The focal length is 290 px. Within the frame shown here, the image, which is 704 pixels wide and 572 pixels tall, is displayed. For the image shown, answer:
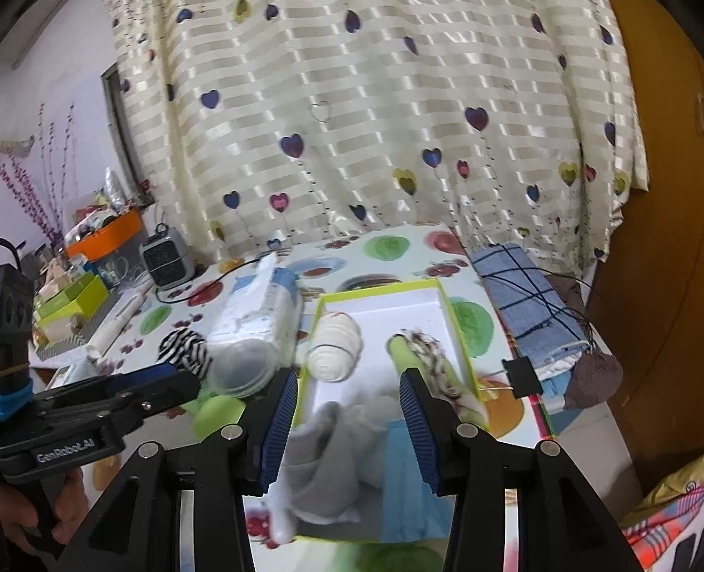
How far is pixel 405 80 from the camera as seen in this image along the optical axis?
1.645ft

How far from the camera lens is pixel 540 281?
59.6 centimetres

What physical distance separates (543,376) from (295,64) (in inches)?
34.08

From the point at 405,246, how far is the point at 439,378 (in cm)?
34.5

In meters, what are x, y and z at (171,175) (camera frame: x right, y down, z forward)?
(-0.450, -0.287, 0.588)

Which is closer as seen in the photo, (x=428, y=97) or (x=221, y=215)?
(x=428, y=97)

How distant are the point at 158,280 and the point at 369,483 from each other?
645 millimetres

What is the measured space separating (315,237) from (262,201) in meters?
0.164

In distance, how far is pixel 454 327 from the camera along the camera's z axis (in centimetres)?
28.3

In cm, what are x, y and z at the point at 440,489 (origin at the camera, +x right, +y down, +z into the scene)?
(2.4, 5.5, 6.1)

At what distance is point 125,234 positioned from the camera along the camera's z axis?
0.680 m

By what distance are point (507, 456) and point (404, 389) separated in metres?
0.052

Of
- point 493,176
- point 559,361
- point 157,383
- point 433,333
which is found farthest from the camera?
point 493,176

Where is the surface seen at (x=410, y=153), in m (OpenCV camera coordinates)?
(0.136, -0.308, 0.613)

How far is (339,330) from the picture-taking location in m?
0.285

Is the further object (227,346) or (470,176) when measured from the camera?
(470,176)

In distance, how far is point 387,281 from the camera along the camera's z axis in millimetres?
428

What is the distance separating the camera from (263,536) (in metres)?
0.155

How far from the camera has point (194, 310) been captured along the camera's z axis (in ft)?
1.579

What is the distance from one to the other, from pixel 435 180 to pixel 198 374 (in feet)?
2.014

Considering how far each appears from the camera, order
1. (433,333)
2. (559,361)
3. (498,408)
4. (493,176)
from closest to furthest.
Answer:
(498,408)
(433,333)
(559,361)
(493,176)

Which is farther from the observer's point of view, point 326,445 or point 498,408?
point 498,408

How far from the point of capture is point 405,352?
231 mm
